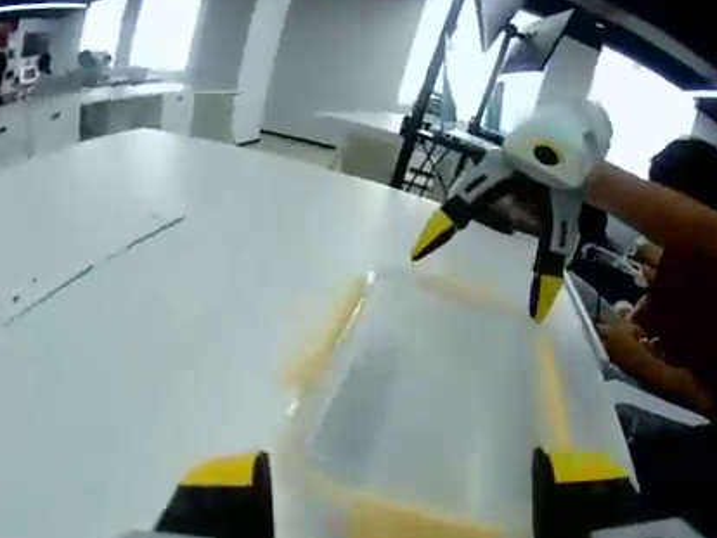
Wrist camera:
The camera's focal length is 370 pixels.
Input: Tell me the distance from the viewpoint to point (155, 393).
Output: 21.8 centimetres
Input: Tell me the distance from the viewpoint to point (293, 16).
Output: 432.8 centimetres
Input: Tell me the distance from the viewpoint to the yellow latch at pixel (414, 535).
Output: 16.8 centimetres
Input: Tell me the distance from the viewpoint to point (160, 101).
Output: 240.2 centimetres
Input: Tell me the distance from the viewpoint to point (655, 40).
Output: 283.5 centimetres
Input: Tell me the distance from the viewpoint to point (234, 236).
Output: 45.0 centimetres
